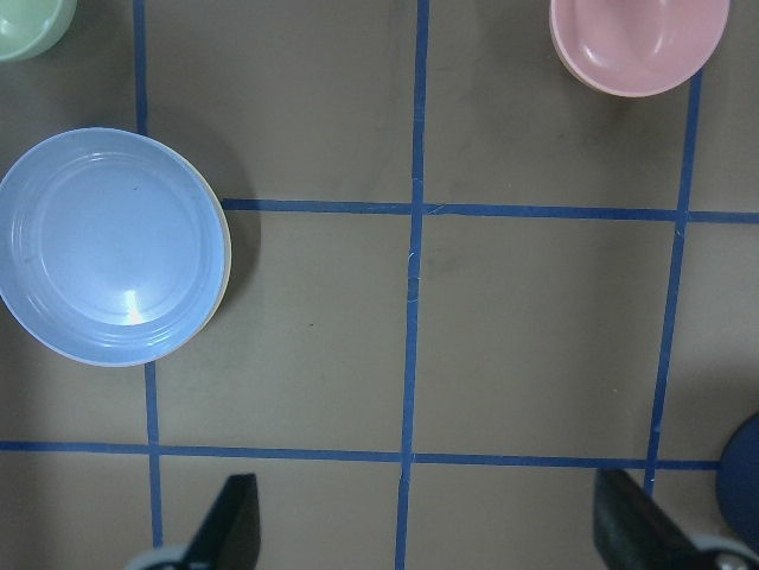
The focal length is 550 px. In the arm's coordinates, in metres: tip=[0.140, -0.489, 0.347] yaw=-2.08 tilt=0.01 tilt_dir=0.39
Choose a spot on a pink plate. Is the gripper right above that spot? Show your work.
Pink plate: at (629, 48)
Going straight down, the gripper lands at: (400, 308)
Gap right in the image ≈ 0.199 m
Gap up in the image ≈ 0.220 m
Image right, in the arm's axes = (cos(yaw), sin(yaw)) = (cos(-2.08), sin(-2.08)) = (-0.487, -0.873)
Image up, in the arm's axes = (-sin(yaw), cos(yaw)) = (0.873, -0.487)
Move = gap right × image right + gap up × image up = 0.199 × (-0.487, -0.873) + 0.220 × (0.873, -0.487) = (0.095, -0.281) m
Target = tip + move = (0.140, -0.489) + (0.095, -0.281) = (0.235, -0.770) m
Length of the move = √(0.095² + (-0.281)²) = 0.297 m
Lined up (within 0.02 m)? 0.297 ≥ 0.02, so no
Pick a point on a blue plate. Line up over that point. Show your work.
Blue plate: at (116, 252)
Going straight down, the gripper lands at: (400, 308)
Gap right in the image ≈ -0.256 m
Gap up in the image ≈ 0.059 m
Image right, in the arm's axes = (cos(yaw), sin(yaw)) = (cos(-2.08), sin(-2.08)) = (-0.487, -0.873)
Image up, in the arm's axes = (-sin(yaw), cos(yaw)) = (0.873, -0.487)
Move = gap right × image right + gap up × image up = -0.256 × (-0.487, -0.873) + 0.059 × (0.873, -0.487) = (0.176, 0.195) m
Target = tip + move = (0.140, -0.489) + (0.176, 0.195) = (0.316, -0.294) m
Length of the move = √(0.176² + 0.195²) = 0.263 m
Lined up to begin with (within 0.02 m)? 0.263 ≥ 0.02, so no
